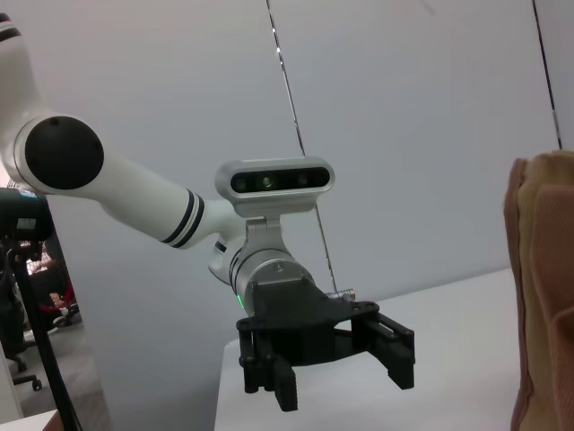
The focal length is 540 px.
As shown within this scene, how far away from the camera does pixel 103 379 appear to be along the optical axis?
85.9 cm

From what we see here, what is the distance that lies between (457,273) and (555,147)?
0.254m

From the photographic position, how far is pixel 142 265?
84.3 centimetres

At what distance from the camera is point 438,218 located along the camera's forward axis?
875 millimetres

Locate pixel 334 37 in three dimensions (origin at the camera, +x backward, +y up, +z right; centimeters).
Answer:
(-83.0, 27.3, 6.2)

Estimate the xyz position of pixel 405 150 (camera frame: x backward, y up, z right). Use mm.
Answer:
(-859, 105, 178)

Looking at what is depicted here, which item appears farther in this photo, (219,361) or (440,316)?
(219,361)

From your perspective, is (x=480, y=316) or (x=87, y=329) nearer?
(x=480, y=316)

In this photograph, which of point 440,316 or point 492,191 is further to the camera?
point 492,191

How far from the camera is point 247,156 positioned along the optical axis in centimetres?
83.9

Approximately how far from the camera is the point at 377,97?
0.846 m

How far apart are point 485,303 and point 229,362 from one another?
374mm

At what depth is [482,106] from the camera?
33.97 inches

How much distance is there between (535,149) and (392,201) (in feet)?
0.804

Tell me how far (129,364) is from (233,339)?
0.166 metres

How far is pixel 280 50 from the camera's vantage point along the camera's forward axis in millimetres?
825

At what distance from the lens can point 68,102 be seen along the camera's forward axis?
0.807m

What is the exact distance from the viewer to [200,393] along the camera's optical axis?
0.876 meters

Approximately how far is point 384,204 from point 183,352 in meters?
0.397

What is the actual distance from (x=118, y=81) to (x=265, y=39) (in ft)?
0.745

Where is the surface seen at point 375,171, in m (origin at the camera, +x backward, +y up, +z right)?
(-0.858, 0.071, 0.130)
